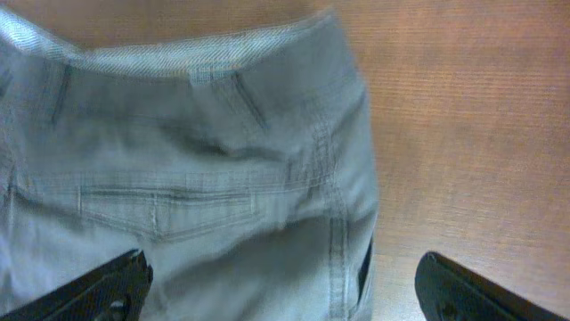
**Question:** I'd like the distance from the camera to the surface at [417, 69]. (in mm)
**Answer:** 184 millimeters

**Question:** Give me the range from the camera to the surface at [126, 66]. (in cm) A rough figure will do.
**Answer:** 22 centimeters

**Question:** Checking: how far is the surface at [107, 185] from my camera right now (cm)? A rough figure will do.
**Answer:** 22 centimeters

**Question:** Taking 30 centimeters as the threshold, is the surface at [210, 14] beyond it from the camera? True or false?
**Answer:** false

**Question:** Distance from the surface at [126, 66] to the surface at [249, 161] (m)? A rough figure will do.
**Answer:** 0.12 meters

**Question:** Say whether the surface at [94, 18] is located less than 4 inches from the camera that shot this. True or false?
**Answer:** false

